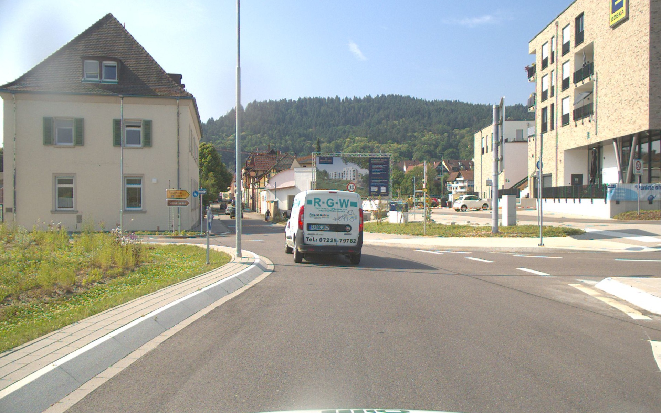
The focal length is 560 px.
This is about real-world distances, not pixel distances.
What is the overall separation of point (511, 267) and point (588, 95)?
36505 millimetres

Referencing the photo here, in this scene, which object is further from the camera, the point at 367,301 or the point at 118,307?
the point at 367,301

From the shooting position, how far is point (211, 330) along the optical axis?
652 centimetres

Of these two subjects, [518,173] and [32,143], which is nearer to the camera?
[32,143]

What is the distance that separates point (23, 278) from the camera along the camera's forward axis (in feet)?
31.9

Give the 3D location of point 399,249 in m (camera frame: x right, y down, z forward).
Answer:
(2.35, 1.62, 20.50)

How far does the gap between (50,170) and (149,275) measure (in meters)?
28.8

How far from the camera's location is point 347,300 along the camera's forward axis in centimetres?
883

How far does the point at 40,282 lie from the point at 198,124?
41.5m

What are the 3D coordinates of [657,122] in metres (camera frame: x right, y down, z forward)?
(20.93, -5.03, 36.20)

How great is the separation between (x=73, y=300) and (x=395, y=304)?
4982 millimetres

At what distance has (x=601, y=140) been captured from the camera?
43.1 m

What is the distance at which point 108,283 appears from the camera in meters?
10.4

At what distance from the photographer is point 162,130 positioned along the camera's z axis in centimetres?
3718

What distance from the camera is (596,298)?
9.78 meters

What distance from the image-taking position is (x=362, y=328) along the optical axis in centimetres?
699

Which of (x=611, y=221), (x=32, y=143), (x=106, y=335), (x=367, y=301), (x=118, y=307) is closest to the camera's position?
(x=106, y=335)

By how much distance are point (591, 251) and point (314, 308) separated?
13633 mm

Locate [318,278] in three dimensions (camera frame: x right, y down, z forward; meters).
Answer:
(-0.35, 1.46, 11.29)

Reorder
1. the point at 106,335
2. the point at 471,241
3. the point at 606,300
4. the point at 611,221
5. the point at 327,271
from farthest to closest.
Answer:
the point at 611,221
the point at 471,241
the point at 327,271
the point at 606,300
the point at 106,335

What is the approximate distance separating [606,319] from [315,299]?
14.0 feet

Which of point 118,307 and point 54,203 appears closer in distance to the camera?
point 118,307

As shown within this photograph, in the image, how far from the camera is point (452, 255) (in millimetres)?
17775
